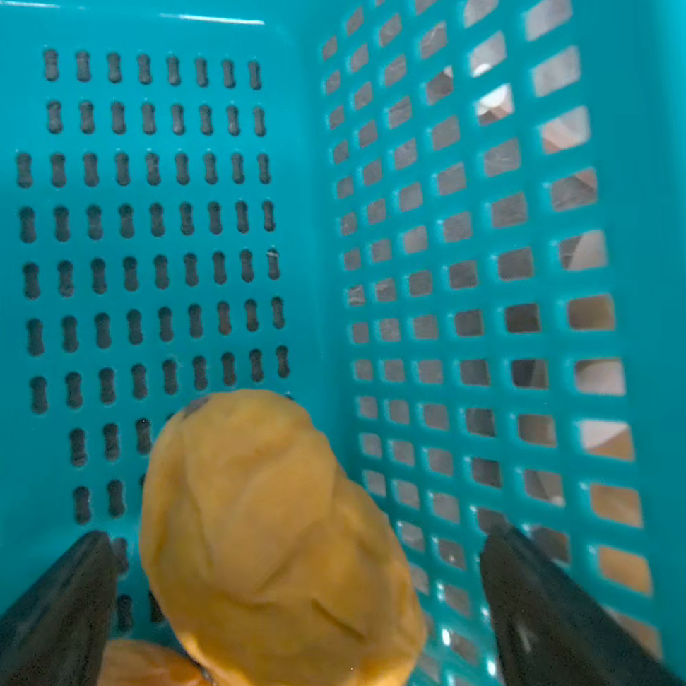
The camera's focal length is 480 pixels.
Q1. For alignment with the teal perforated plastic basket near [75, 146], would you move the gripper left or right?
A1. left

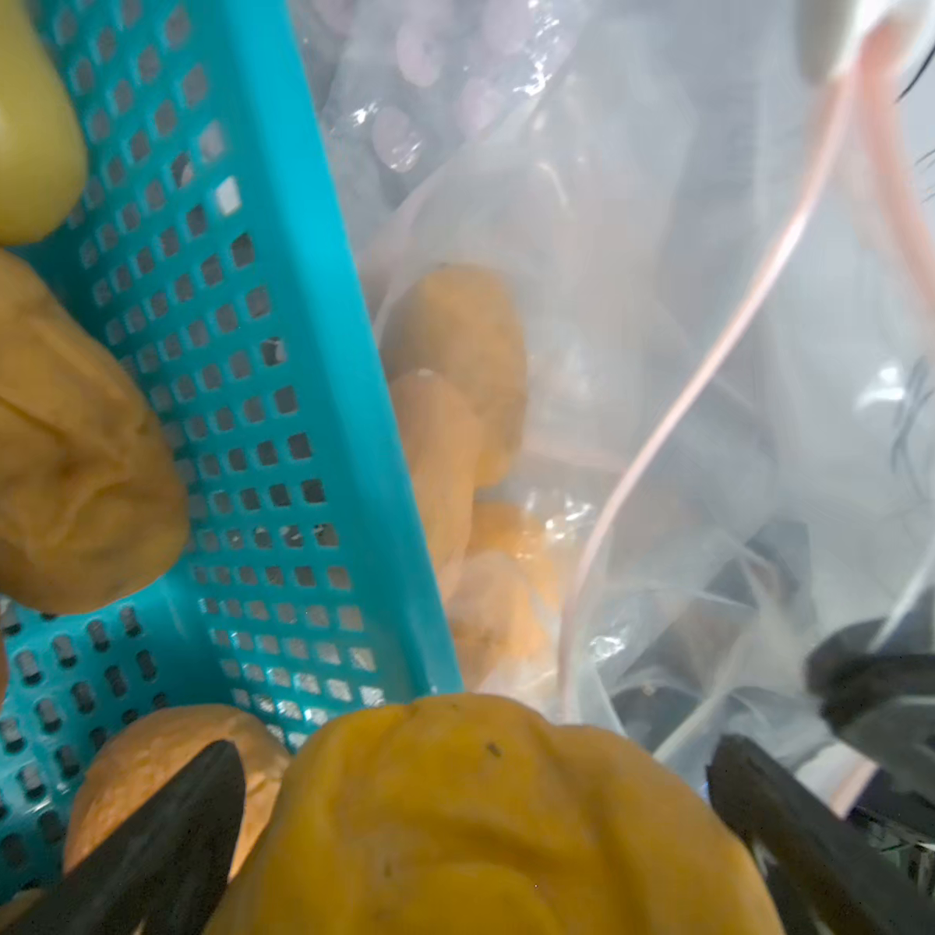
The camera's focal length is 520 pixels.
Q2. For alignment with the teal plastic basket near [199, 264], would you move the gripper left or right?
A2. left

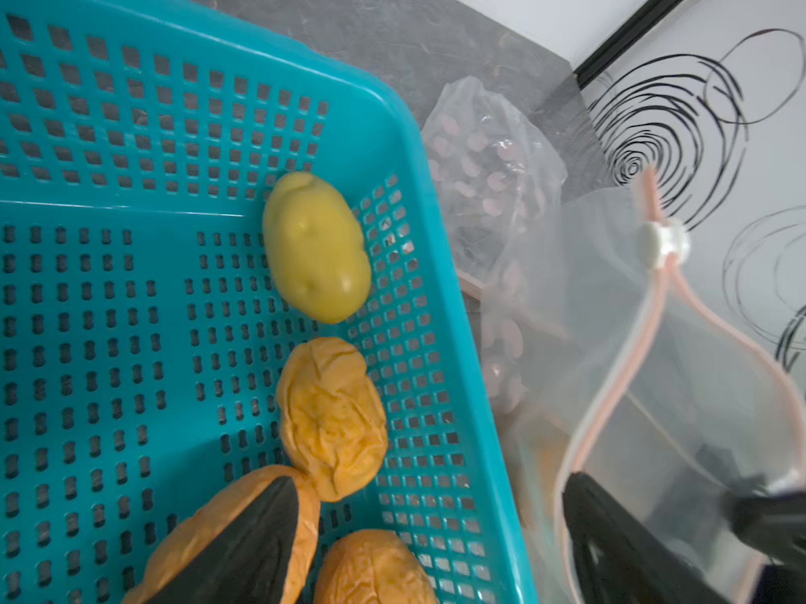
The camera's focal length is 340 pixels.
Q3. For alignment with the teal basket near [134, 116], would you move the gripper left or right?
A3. left

